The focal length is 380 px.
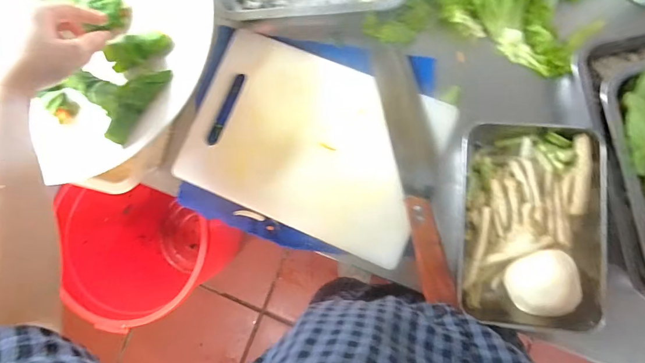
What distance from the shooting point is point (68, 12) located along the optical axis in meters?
0.370

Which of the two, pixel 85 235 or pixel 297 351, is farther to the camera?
pixel 85 235

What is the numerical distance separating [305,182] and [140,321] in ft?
2.322

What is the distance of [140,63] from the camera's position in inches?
17.00

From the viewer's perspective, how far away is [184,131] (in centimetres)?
51.3

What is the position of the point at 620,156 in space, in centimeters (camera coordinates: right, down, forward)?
(31.7, -2.6, 40.9)

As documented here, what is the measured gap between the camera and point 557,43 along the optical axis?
1.542 ft

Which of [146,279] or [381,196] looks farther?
[146,279]

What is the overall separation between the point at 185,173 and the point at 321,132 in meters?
0.183

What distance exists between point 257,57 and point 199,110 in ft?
0.343

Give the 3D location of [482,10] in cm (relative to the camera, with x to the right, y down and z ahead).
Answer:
(19.6, -20.9, 47.0)

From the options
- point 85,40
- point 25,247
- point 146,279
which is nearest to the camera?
point 25,247

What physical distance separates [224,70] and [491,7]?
0.344 metres

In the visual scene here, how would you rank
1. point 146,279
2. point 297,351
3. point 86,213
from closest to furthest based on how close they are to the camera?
point 297,351, point 86,213, point 146,279

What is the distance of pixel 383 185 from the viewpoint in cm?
47.3

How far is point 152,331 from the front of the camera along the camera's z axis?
135.6 cm

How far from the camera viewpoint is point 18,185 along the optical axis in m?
0.305

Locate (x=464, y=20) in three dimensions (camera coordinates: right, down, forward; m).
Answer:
(0.175, -0.198, 0.472)

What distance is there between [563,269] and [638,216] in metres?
0.098

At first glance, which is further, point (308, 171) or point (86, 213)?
point (86, 213)

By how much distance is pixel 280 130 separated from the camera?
0.496 meters

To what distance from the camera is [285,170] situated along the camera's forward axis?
490 millimetres

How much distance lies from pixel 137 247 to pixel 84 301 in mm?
311
